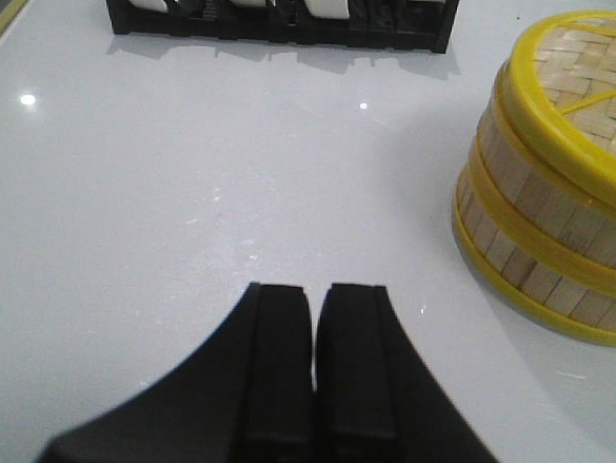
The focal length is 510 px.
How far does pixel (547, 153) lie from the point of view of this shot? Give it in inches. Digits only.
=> 12.2
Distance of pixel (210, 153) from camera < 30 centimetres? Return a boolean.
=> False
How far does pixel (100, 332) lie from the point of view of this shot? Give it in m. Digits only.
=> 0.365
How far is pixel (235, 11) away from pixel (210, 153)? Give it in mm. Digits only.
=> 227
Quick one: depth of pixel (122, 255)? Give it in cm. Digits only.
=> 40.7
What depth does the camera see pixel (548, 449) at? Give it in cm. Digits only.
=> 33.0
